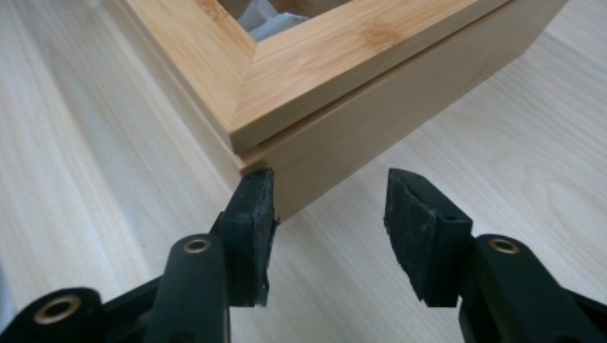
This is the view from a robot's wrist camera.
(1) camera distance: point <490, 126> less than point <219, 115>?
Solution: No.
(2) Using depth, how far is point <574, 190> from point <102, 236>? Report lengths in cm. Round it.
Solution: 26
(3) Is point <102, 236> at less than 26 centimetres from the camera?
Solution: Yes.
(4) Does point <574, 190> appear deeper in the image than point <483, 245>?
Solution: Yes.
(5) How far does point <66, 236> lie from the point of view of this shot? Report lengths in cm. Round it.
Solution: 16
